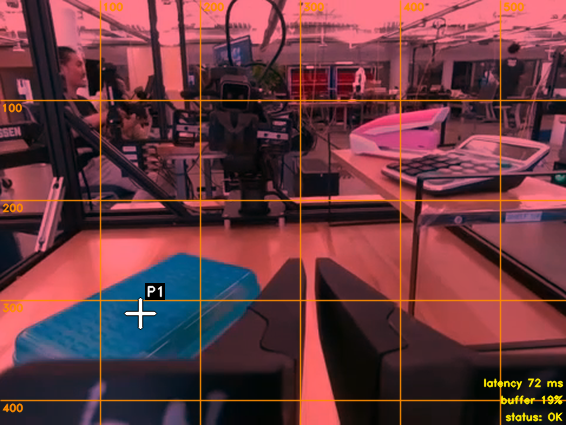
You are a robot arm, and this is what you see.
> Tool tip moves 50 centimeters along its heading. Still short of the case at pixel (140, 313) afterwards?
No.
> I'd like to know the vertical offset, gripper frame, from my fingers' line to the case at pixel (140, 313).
Down by 15.7 centimeters.
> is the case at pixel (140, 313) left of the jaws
Yes.
